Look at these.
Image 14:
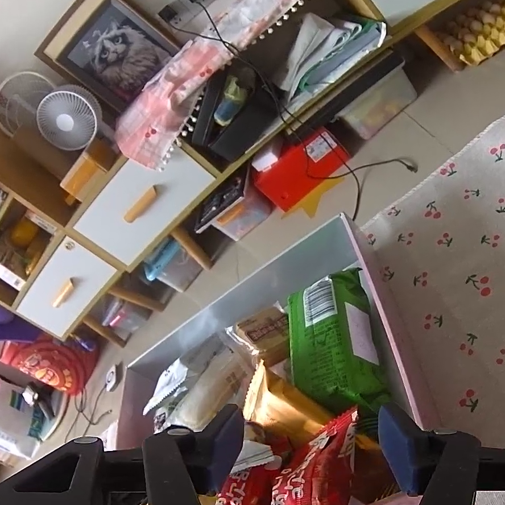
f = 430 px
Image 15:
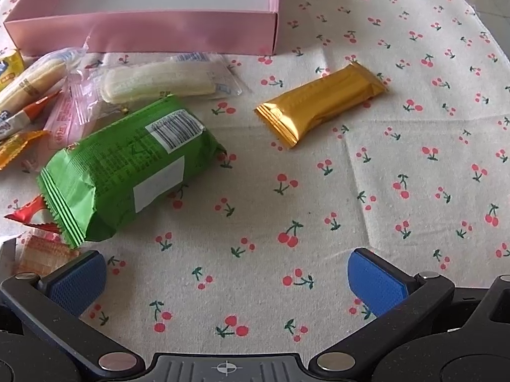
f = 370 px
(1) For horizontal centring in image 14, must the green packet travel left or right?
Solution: Left.
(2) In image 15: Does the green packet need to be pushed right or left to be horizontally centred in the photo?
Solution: Right.
